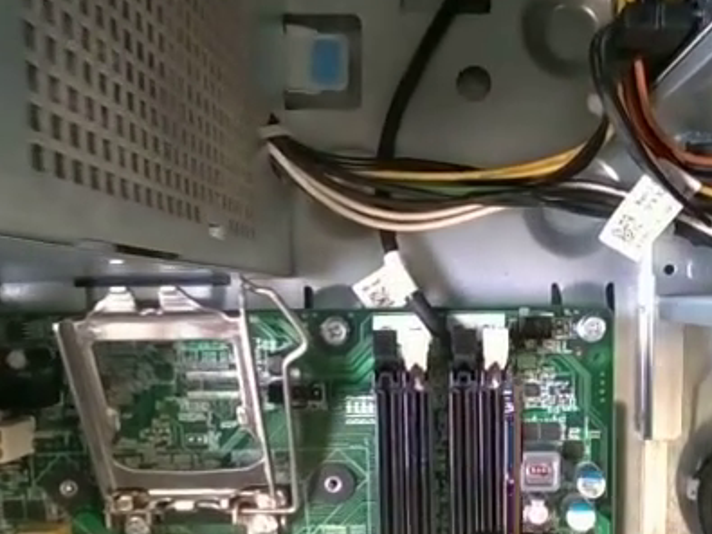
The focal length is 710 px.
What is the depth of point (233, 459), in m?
0.200
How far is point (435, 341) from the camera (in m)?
0.190
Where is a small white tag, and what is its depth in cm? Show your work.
Pixel: (648, 211)
Edges: (616, 249), (664, 190)
Size in pixels = √((664 - 616)² + (249 - 190)²) = 76 px
Actual size ≈ 1.8 cm
Distance from the camera = focal length × actual size / size in pixels = 710 × 1.8 / 76 = 16.8 cm
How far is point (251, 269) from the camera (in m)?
0.165
